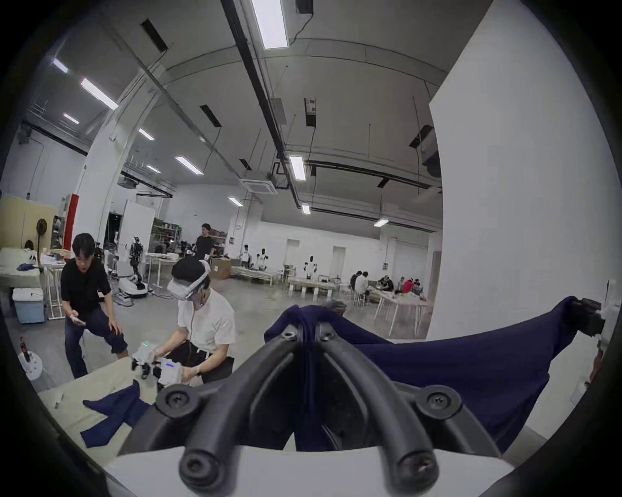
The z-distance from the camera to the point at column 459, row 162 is 3 ft.
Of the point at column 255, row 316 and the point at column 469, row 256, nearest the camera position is the point at column 469, row 256.
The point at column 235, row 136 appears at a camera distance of 18 ft.
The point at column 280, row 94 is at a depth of 12 ft.
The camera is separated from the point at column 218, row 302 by 3 ft.
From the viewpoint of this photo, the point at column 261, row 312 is 13 ft away.
